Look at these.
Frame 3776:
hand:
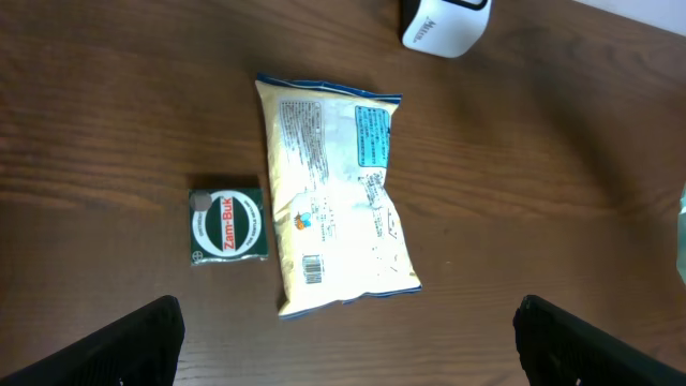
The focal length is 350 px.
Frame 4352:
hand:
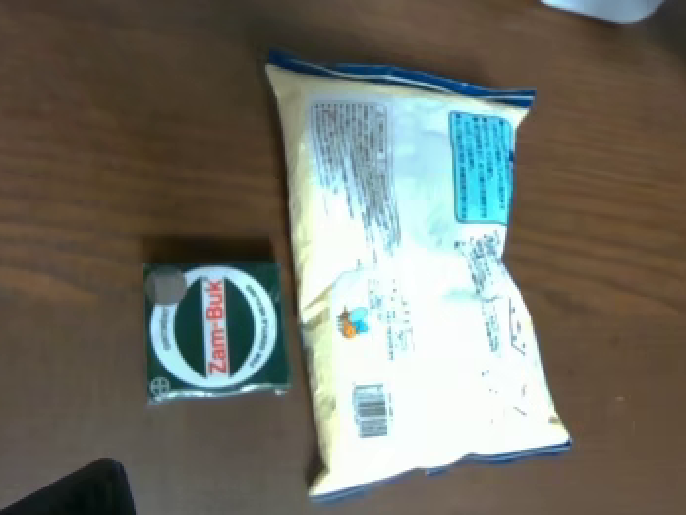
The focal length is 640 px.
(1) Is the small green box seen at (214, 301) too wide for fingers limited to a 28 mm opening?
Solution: Yes
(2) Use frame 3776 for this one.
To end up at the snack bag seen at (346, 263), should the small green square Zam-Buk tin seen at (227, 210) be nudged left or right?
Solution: right
